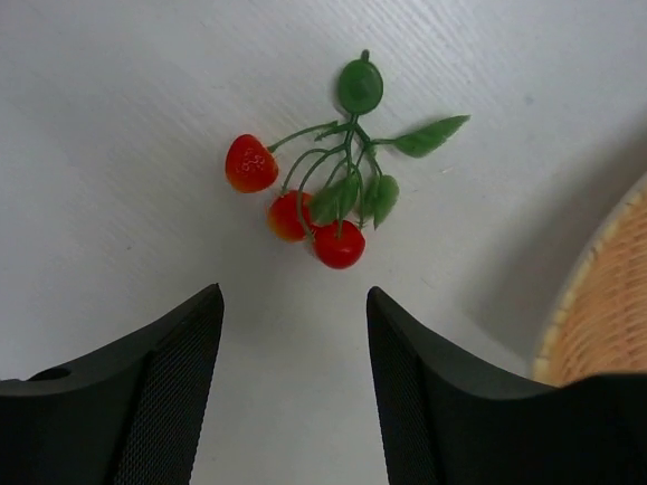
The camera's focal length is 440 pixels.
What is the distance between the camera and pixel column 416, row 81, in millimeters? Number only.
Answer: 196
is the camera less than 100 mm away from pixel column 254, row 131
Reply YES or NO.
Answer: NO
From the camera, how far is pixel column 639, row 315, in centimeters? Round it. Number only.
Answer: 23
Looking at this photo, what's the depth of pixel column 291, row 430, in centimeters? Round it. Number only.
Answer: 26
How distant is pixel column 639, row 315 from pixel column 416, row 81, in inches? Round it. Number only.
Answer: 7
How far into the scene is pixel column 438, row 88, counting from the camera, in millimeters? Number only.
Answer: 198
